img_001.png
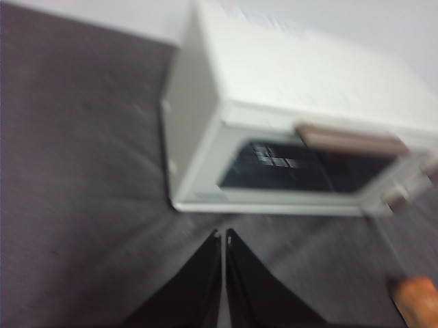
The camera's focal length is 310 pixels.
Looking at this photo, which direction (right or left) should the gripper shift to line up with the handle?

right

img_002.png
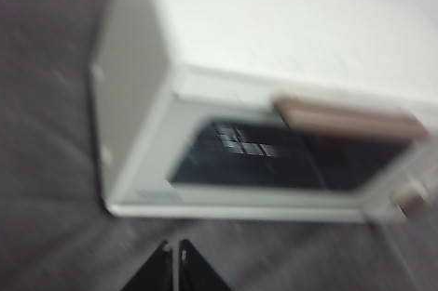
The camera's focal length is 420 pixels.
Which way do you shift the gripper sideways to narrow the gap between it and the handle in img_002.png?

right

